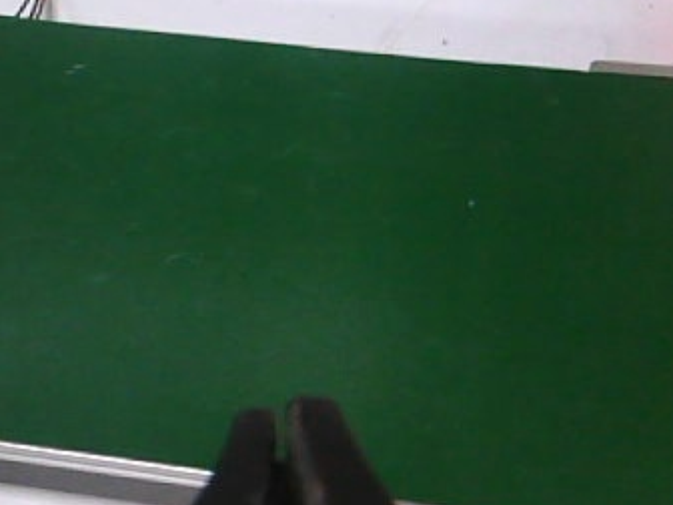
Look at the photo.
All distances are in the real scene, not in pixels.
the point at (447, 25) to the point at (465, 135) dist: 0.118 m
the point at (233, 361) / the point at (83, 7) distance: 0.212 m
deeper object, the point at (465, 135) vs the point at (447, 25): the point at (447, 25)
the point at (83, 7) depth estimate: 0.428 m
Euclidean the point at (63, 197)–the point at (255, 111): 0.069 m
the point at (653, 303) camera range: 0.301 m
depth reading for the point at (233, 361): 0.292 m
